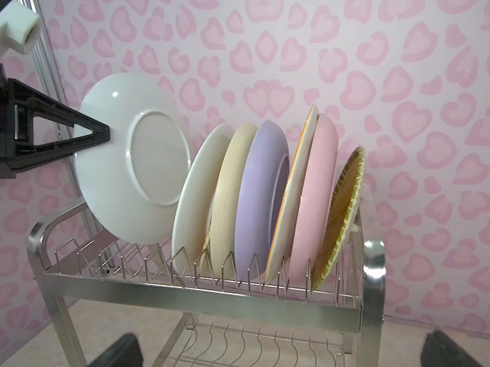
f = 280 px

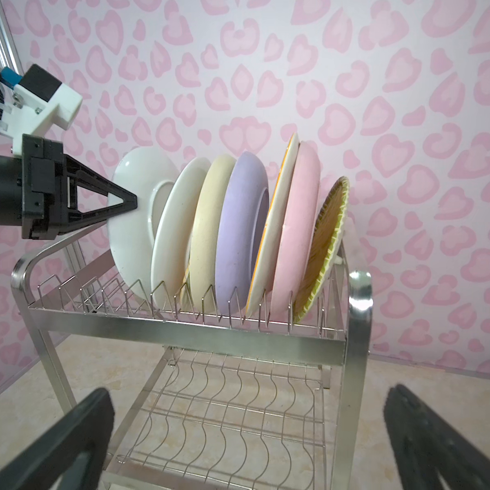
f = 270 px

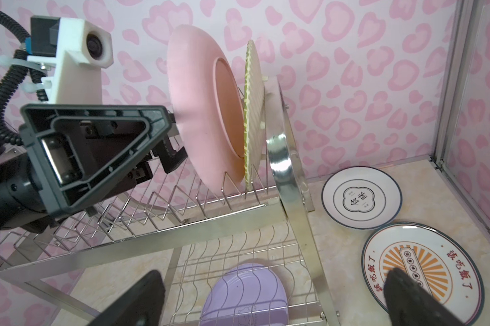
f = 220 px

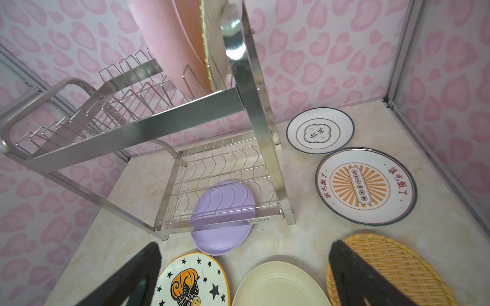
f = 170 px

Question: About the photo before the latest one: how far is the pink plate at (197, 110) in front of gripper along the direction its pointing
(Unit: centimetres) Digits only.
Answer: 13.1

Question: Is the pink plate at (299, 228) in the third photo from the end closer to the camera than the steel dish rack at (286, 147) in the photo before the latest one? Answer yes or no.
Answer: no

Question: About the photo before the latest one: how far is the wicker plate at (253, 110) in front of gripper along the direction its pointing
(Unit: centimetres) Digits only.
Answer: 15.7

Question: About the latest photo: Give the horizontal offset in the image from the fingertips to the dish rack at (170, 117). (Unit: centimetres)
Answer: left 8.5

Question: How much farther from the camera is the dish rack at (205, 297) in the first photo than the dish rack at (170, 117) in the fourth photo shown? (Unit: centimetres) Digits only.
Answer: 8.4

